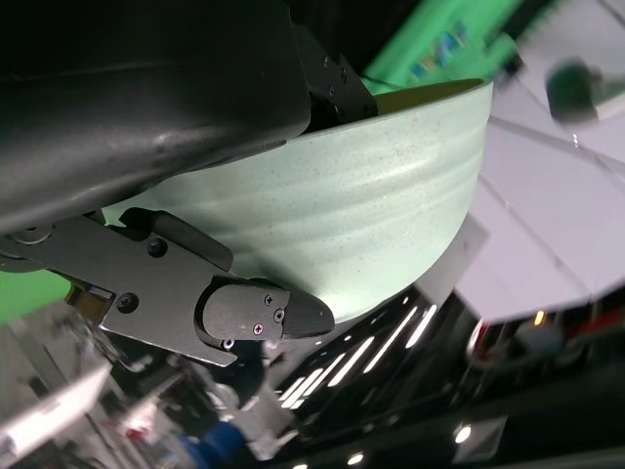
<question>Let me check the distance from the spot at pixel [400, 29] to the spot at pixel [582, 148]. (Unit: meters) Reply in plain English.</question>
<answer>Roughly 1.22 m.</answer>
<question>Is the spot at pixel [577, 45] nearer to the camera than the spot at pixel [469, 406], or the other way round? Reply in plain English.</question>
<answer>The spot at pixel [577, 45] is closer.</answer>
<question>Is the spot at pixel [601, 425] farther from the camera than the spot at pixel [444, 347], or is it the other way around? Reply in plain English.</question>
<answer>I'd go with the spot at pixel [444, 347].</answer>
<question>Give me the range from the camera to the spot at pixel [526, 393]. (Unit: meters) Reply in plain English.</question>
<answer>3.14 m, roughly.</answer>
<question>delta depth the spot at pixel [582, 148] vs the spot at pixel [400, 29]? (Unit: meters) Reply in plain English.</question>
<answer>Just about 0.82 m.</answer>
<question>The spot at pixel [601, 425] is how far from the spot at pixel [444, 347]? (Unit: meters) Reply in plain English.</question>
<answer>I'd say 1.85 m.</answer>
